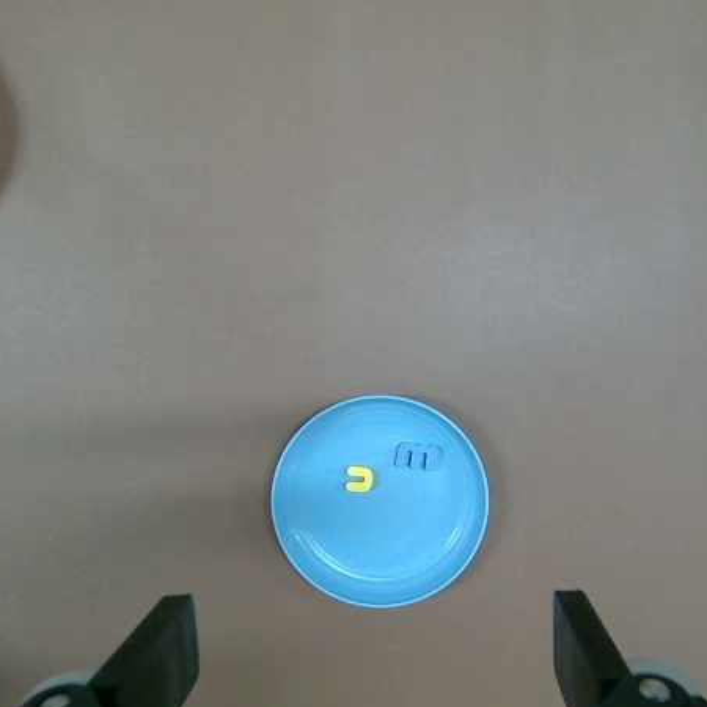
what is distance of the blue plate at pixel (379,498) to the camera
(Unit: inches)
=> 22.5 inches
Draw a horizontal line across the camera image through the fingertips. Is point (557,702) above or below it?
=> below
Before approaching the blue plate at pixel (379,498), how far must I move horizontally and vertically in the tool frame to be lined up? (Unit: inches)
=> left 0.8 inches, then down 3.9 inches
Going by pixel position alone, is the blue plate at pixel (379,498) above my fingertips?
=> yes
